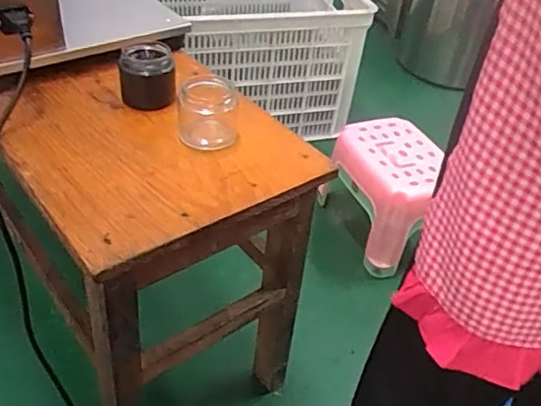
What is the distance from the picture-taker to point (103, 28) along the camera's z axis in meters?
0.870

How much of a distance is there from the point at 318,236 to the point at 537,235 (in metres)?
0.777

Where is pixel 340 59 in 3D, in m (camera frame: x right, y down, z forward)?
(0.163, -0.334, 1.302)

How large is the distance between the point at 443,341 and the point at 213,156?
30.2cm

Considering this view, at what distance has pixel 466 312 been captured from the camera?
0.487 metres

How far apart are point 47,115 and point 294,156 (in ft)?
0.931

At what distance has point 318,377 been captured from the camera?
89.7cm

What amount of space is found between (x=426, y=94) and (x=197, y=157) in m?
1.175

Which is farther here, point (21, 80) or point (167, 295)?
point (167, 295)

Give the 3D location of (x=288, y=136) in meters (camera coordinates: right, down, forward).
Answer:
(0.021, -0.078, 0.650)

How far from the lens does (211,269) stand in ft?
3.565

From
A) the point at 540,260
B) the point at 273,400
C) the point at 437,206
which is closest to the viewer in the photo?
the point at 540,260

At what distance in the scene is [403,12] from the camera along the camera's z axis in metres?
1.835

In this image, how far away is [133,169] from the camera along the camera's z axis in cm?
58.0

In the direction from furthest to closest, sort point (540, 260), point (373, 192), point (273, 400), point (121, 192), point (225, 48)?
point (225, 48) → point (373, 192) → point (273, 400) → point (121, 192) → point (540, 260)

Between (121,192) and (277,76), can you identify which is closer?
(121,192)

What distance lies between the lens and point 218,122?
2.147 feet

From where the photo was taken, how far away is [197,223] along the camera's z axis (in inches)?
20.87

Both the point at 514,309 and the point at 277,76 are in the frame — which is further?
the point at 277,76

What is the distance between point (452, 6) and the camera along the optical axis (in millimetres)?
1646

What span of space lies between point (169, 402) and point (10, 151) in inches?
18.81

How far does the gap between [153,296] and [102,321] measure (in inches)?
21.06

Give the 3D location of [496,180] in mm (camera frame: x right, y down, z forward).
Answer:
(173, -17, 425)
